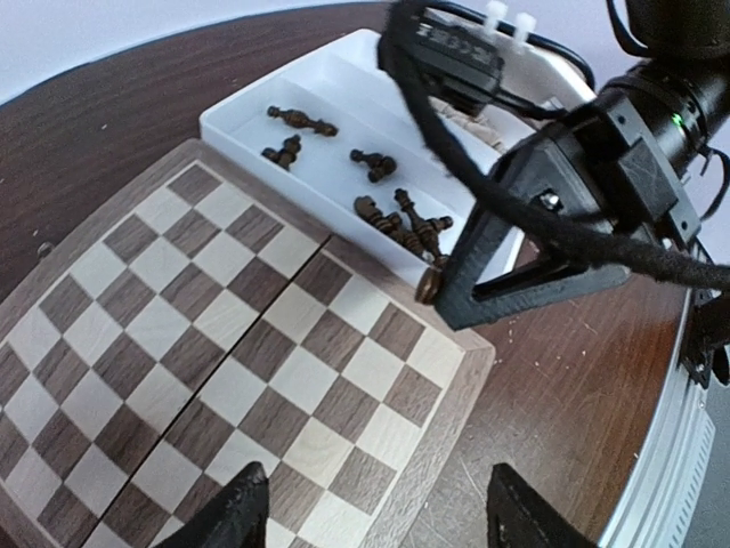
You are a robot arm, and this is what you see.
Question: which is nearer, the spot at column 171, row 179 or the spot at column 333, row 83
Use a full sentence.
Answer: Measured from the camera, the closer of the spot at column 171, row 179 and the spot at column 333, row 83 is the spot at column 171, row 179.

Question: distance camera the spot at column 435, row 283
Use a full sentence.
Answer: The spot at column 435, row 283 is at a depth of 15.7 centimetres.

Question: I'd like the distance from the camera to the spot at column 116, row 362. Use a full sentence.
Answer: The range from the camera to the spot at column 116, row 362 is 18.2 centimetres.

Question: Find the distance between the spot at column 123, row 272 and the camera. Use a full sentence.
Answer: The spot at column 123, row 272 appears at a camera distance of 20.6 centimetres.

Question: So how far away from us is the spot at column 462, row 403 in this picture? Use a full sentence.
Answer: The camera is separated from the spot at column 462, row 403 by 23.7 centimetres.

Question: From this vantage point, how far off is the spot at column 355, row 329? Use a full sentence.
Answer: The distance between the lens and the spot at column 355, row 329 is 23.8 centimetres.

